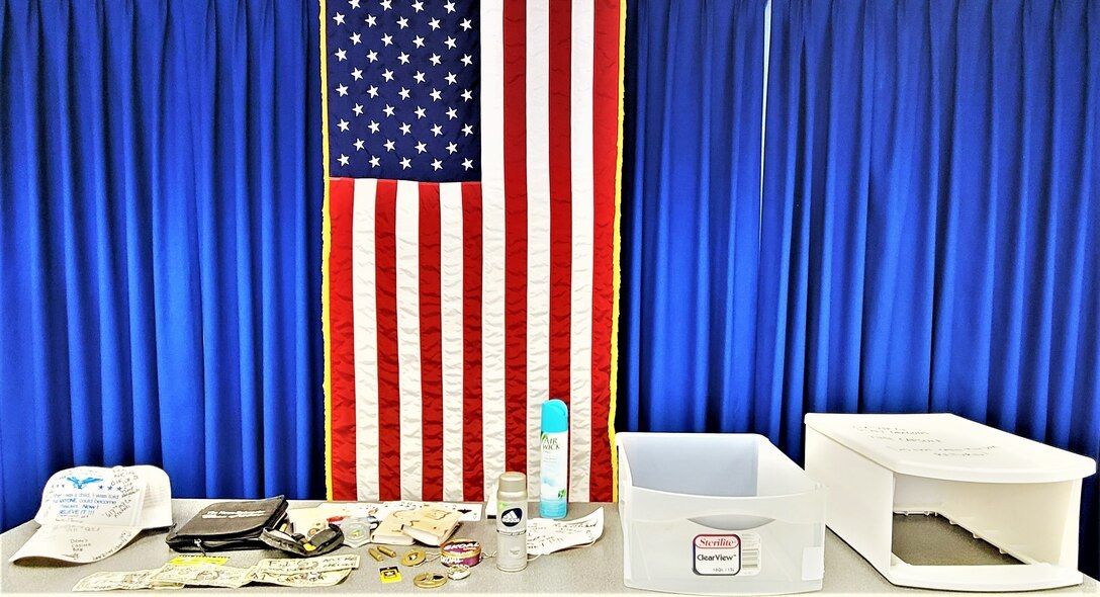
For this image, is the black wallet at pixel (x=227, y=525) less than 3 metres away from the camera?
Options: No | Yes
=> Yes
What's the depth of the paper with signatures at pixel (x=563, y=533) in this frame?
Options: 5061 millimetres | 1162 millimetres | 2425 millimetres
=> 1162 millimetres
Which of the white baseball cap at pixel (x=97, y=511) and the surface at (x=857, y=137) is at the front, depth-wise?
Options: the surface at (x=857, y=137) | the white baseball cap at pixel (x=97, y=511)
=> the white baseball cap at pixel (x=97, y=511)
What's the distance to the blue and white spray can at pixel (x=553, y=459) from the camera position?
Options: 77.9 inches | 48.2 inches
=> 48.2 inches
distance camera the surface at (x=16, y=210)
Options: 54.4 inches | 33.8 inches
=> 54.4 inches
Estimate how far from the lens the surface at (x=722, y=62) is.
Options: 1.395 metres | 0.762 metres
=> 1.395 metres
